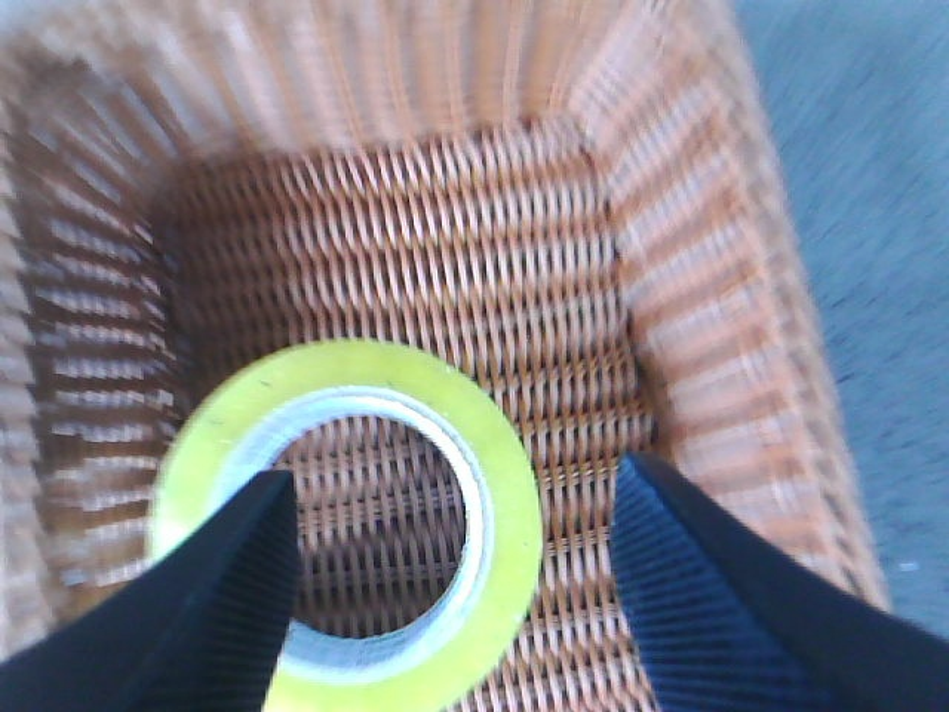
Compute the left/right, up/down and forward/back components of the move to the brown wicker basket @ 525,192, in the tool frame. 2.2 cm right, 2.2 cm up and 18.1 cm forward
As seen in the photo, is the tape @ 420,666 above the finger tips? no
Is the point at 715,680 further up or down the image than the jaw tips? down
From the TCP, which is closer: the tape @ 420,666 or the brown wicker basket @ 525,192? tape
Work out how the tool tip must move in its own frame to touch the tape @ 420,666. 1.4 cm left, 9.1 cm down and 6.3 cm forward
